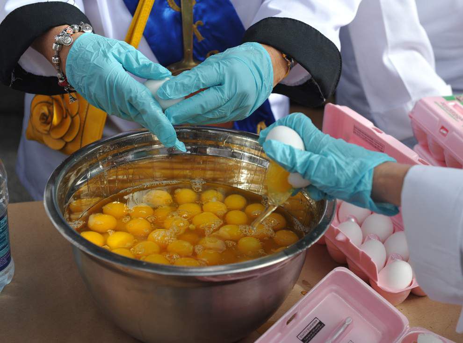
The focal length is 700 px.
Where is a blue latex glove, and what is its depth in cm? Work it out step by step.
Location: (329, 164)
Opposite edges: (265, 129), (398, 209)
Size in pixels = √((398 − 265)² + (209 − 129)²) = 155 px
True size ≈ 18.3 cm
Depth = focal length × true size ÷ size in pixels = 700 × 18.3 ÷ 155 = 82.6 cm
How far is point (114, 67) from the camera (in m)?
0.926
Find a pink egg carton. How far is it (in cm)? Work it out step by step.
Location: (376, 143)
Opposite edges: (358, 113), (379, 293)
Size in pixels = √((379 − 358)² + (293 − 113)²) = 181 px
True size ≈ 27.6 cm
Depth = focal length × true size ÷ size in pixels = 700 × 27.6 ÷ 181 = 106.7 cm
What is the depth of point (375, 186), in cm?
82.3
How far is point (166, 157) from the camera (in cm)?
102.6
